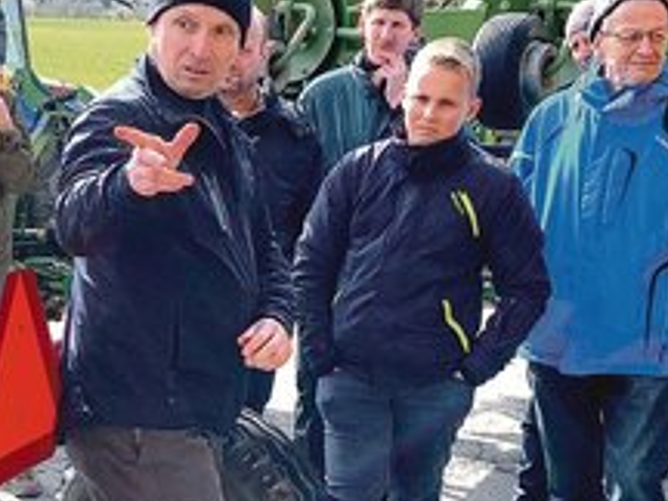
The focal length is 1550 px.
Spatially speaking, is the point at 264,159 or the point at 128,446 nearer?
the point at 128,446

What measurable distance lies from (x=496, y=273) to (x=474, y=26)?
9.67ft

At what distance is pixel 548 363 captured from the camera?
413 centimetres

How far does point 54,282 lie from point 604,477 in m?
3.88

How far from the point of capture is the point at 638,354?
3987mm

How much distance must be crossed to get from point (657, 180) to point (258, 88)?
1388 millimetres

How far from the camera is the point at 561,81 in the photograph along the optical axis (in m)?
6.05

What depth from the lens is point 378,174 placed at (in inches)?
158

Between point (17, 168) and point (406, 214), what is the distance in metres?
1.94

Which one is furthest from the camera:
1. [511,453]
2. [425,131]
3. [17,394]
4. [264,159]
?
[511,453]

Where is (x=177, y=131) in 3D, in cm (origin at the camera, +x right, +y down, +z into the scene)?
(-28, -21, 278)

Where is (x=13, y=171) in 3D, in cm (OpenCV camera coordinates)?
(-112, -28, 536)

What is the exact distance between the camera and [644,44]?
13.0 feet

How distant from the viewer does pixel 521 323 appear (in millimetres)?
3879

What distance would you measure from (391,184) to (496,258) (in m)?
0.32

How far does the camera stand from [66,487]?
368 centimetres

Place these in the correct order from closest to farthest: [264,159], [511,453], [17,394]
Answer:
[17,394] < [264,159] < [511,453]

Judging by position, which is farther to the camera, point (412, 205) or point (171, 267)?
point (412, 205)

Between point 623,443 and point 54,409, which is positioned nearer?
point 54,409

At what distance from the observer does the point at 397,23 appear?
4.84 metres

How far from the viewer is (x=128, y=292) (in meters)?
2.78

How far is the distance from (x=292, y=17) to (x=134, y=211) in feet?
14.0

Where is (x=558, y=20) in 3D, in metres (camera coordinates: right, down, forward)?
(0.88, -0.92, 6.40)
